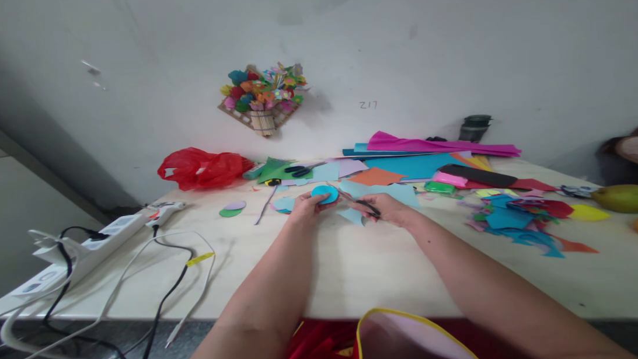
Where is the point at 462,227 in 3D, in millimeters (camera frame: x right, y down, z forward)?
(285, 127, 359)

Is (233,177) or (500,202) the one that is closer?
(500,202)

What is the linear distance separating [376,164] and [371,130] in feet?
0.707

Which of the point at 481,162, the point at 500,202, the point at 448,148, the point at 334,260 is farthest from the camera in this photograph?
the point at 448,148

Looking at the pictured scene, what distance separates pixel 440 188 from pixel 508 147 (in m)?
0.443

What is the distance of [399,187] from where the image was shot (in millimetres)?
510

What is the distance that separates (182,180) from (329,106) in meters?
0.618

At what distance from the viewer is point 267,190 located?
1.901 ft

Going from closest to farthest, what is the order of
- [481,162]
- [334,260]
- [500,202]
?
[334,260]
[500,202]
[481,162]

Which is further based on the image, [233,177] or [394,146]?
[394,146]

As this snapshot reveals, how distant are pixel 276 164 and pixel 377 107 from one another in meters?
0.490

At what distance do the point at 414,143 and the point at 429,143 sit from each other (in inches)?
1.95

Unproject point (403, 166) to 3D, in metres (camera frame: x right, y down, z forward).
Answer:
(0.283, -0.056, 0.611)

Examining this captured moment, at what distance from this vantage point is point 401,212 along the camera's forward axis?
1.016 feet

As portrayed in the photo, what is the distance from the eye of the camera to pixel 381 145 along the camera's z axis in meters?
0.755

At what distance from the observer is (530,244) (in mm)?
304

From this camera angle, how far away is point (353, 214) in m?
0.389

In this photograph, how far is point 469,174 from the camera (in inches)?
20.04

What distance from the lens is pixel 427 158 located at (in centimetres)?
65.8

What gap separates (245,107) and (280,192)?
433 millimetres

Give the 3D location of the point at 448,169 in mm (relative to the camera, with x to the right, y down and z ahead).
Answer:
(385, -38, 544)

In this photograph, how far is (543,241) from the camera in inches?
11.97

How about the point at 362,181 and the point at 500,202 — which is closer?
the point at 500,202
